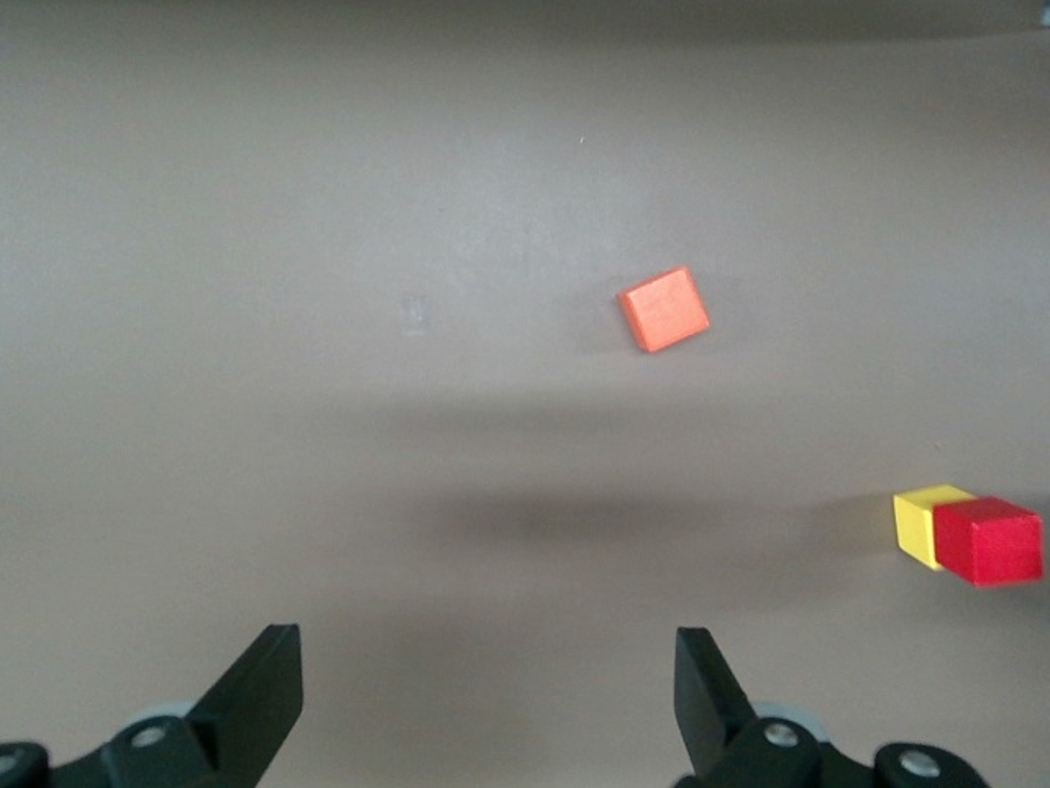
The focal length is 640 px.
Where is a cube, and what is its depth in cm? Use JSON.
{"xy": [665, 311], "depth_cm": 47.6}
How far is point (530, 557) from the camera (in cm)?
55.3
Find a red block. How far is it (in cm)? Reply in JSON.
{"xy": [986, 537], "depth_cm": 45.5}
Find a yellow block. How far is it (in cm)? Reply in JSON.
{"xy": [913, 508], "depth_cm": 52.3}
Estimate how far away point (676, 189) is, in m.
0.510
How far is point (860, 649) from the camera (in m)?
0.567
